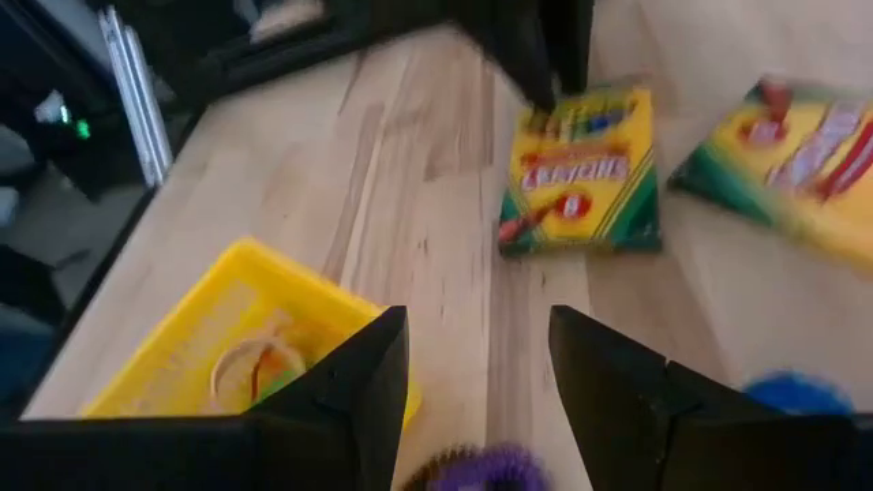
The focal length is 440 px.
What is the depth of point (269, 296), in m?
0.218
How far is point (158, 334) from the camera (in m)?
0.190
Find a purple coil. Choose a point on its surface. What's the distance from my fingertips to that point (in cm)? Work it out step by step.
Where the fingertips would meet: at (487, 321), depth ≈ 10.9 cm
Purple coil: at (505, 468), depth ≈ 14.8 cm
Forward = object depth - fingertip depth = 14.8 - 10.9 = 3.9 cm
Right of the fingertips ≈ 1.0 cm
Down from the fingertips ≈ 5.6 cm
Straight-line distance = sqrt(forward^2 + right^2 + down^2) = sqrt(3.9^2 + 1.0^2 + 5.6^2) = 6.9 cm
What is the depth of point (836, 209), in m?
0.160
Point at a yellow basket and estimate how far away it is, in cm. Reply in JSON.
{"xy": [259, 292], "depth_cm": 21.6}
